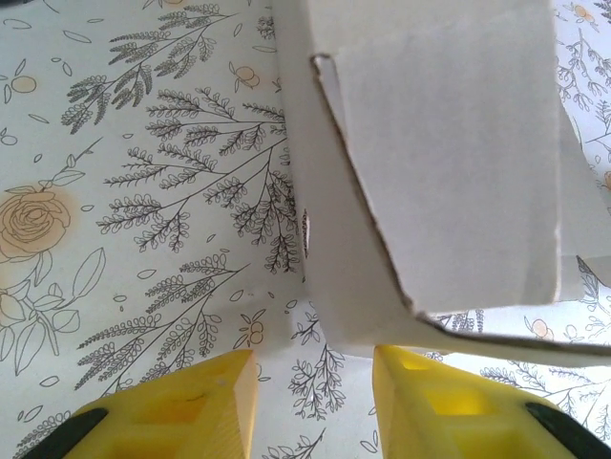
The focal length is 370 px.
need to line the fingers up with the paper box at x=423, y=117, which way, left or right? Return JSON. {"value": "right"}
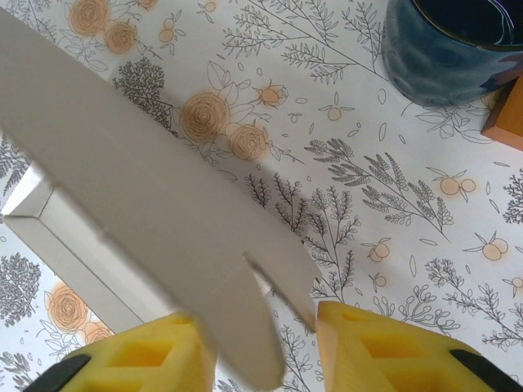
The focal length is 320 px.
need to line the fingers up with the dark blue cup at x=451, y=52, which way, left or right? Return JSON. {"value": "right"}
